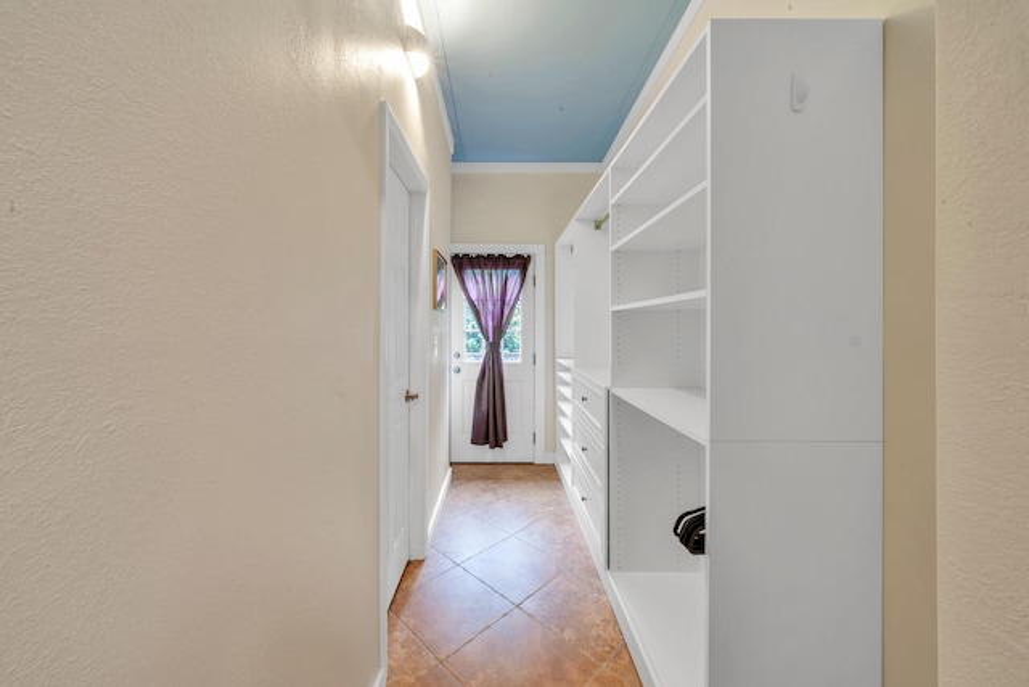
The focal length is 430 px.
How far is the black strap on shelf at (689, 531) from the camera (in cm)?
135.4
